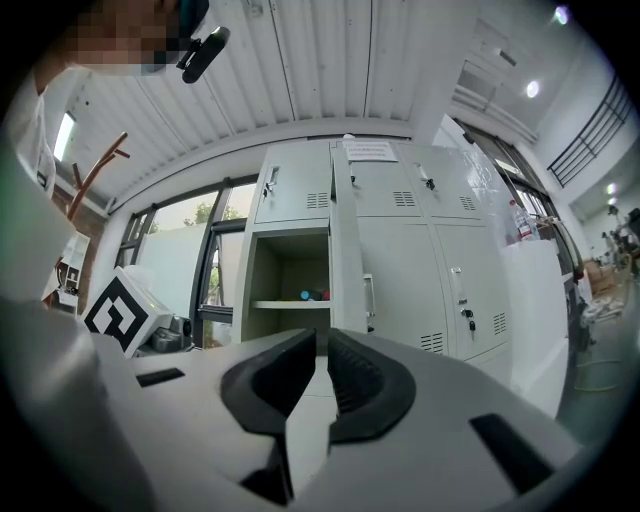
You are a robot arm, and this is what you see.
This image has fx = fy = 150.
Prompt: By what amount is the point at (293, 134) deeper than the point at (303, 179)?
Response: 749 mm

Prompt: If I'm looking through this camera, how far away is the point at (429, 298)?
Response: 341 mm

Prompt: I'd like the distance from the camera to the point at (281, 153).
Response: 586 mm

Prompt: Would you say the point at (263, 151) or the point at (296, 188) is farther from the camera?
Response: The point at (263, 151)

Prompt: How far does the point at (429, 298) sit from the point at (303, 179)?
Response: 550 mm

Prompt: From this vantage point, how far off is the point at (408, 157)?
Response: 527 mm

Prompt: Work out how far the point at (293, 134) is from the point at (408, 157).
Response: 1257 mm

